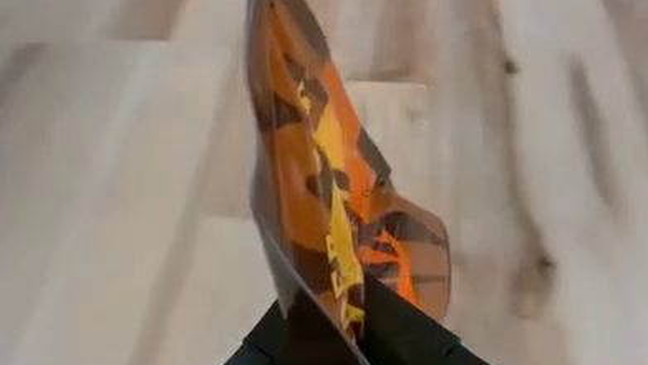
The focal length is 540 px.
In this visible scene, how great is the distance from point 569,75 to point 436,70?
0.195ft

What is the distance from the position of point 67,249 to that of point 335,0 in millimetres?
195

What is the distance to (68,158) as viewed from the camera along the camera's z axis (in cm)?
22.7

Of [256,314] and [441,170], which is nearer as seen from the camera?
[256,314]

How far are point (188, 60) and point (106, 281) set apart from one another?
12.8 cm

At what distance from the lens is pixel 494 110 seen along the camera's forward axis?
24.5 centimetres

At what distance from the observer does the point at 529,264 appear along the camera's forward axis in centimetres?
19.4

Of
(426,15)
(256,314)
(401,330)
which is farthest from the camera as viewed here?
(426,15)

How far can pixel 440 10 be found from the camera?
0.968 feet

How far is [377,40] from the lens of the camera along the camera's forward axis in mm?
279

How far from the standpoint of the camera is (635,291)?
18.8cm

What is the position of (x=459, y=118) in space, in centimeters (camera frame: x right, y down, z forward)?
(5.8, -2.7, 24.2)

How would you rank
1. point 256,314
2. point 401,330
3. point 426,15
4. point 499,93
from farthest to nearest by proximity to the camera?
point 426,15 > point 499,93 > point 256,314 > point 401,330

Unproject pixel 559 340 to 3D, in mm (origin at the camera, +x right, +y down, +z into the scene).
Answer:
(74, 51, 176)

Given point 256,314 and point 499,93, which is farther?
point 499,93

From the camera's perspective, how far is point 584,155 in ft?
0.75

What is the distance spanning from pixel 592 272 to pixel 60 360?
0.602 feet

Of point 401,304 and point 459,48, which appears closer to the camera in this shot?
point 401,304

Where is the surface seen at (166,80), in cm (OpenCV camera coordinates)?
(-7.8, -5.0, 26.0)

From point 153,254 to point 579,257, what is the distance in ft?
0.50

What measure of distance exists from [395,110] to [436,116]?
1.8 centimetres

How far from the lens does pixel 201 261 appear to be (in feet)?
0.63

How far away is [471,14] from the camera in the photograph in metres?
0.29
